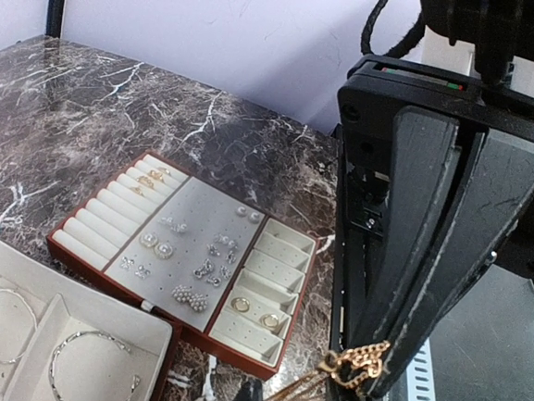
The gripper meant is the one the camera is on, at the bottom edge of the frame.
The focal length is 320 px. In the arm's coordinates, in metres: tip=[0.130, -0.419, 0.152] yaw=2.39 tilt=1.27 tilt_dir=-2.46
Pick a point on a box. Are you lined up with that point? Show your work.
Box: pixel (229, 254)
Spot straight below the gripper: (295, 391)
Gap right in the image ≈ -0.011 m
Gap up in the image ≈ 0.150 m
Image right, in the arm's axes = (cos(yaw), sin(yaw)) = (cos(2.39), sin(2.39)) = (-0.731, 0.683)
Image up, in the arm's axes = (-sin(yaw), cos(yaw)) = (-0.683, -0.731)
Move = gap right × image right + gap up × image up = -0.011 × (-0.731, 0.683) + 0.150 × (-0.683, -0.731) = (-0.094, -0.117) m
Target = tip + move = (0.130, -0.419) + (-0.094, -0.117) = (0.036, -0.536) m
Distance to move = √((-0.094)² + (-0.117)²) = 0.150 m
Lined up (within 0.02 m)? 0.150 ≥ 0.02, so no
